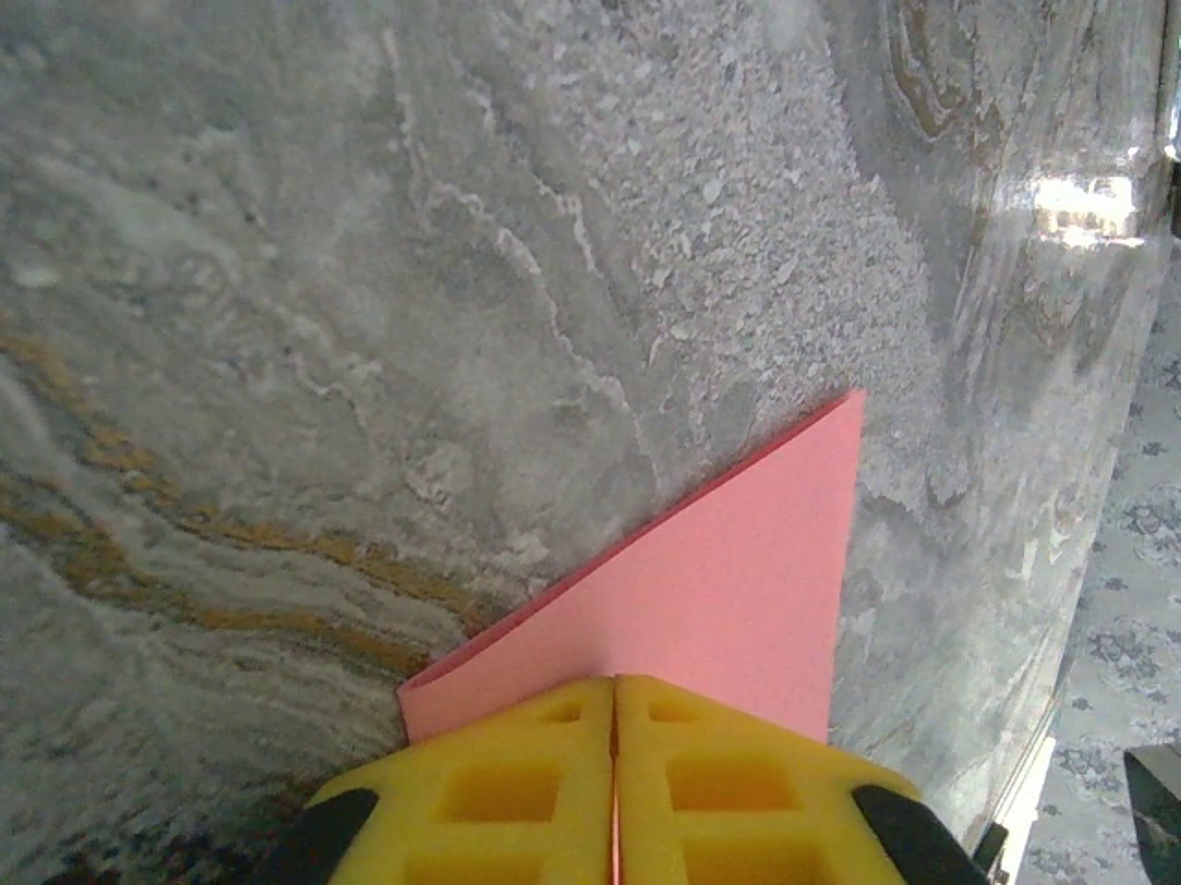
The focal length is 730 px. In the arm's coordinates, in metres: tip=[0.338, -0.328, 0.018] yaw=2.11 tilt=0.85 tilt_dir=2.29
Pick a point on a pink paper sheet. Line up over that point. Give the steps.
Pink paper sheet: at (715, 600)
Going straight down, the gripper lands at: (591, 704)
Gap right in the picture ≈ 0.027 m
Gap up in the picture ≈ 0.004 m
Picture right, in the arm's axes = (cos(yaw), sin(yaw)) = (cos(2.11), sin(2.11)) = (-0.513, 0.858)
Picture up, in the arm's axes = (-sin(yaw), cos(yaw)) = (-0.858, -0.513)
Move = gap right × picture right + gap up × picture up = 0.027 × (-0.513, 0.858) + 0.004 × (-0.858, -0.513) = (-0.017, 0.021) m
Target = tip + move = (0.338, -0.328) + (-0.017, 0.021) = (0.321, -0.307) m
Length of the move = √((-0.017)² + 0.021²) = 0.027 m
Lined up before the move (within 0.02 m)? 0.027 ≥ 0.02, so no
